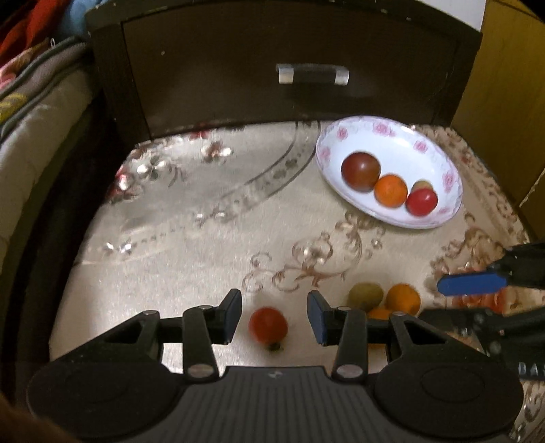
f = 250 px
the patterned tablecloth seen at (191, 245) / the loose red tomato seen at (268, 328) distance	108 millimetres
the loose red tomato seen at (268, 328) z distance from camera	167 millimetres
closer to camera (the floral-rimmed white bowl vs the patterned tablecloth)	the patterned tablecloth
range to the dark tomato seen at (360, 171)	234 millimetres
